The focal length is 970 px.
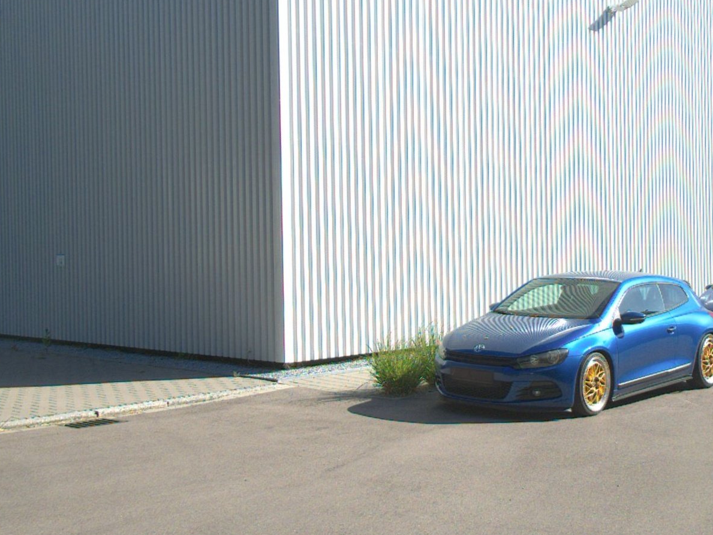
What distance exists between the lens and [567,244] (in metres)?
17.5

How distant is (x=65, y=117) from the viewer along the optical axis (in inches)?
685

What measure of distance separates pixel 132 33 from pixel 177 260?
3.61 m

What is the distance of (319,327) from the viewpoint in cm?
1348

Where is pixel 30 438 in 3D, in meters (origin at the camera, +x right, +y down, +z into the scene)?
(-2.99, 1.50, 9.19)

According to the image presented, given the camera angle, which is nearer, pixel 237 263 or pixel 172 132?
pixel 237 263

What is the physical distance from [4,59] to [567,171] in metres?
10.9

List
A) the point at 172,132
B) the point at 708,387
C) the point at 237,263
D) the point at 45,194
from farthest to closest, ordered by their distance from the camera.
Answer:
the point at 45,194, the point at 172,132, the point at 237,263, the point at 708,387

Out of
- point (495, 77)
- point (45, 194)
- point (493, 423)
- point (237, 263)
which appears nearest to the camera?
point (493, 423)

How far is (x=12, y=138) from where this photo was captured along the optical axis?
18948 millimetres

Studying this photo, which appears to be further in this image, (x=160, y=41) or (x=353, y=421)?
(x=160, y=41)

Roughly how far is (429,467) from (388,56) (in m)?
8.43

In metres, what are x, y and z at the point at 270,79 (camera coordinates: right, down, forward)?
(-1.16, -2.42, 13.20)

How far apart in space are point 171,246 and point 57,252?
3621 millimetres

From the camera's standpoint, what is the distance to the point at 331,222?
1365cm

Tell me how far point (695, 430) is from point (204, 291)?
786 centimetres

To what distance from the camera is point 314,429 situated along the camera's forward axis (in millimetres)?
9078

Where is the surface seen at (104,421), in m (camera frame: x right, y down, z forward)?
(-2.58, 1.51, 10.19)

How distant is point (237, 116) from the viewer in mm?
13780

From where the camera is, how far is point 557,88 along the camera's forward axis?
17371mm

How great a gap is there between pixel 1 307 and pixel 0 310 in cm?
7

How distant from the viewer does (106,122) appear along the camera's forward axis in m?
16.4

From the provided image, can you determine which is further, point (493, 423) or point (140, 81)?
point (140, 81)
